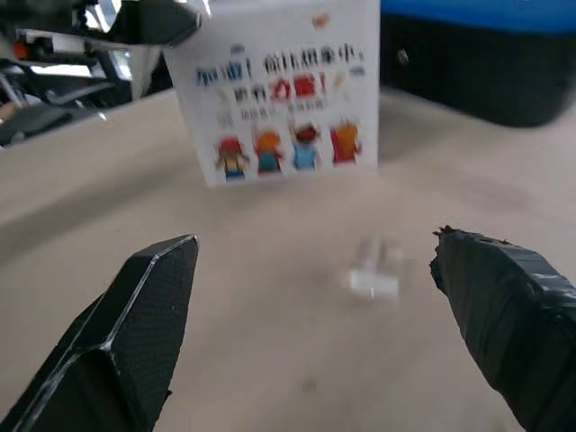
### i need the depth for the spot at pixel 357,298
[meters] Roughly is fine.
0.23 meters

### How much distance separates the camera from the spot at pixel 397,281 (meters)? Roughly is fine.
0.23 meters

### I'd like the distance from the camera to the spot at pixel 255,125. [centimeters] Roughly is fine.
31 centimeters

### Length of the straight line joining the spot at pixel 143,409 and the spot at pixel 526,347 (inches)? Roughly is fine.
3 inches

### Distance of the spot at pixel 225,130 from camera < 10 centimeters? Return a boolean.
false

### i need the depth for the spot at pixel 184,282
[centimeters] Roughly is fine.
9 centimeters

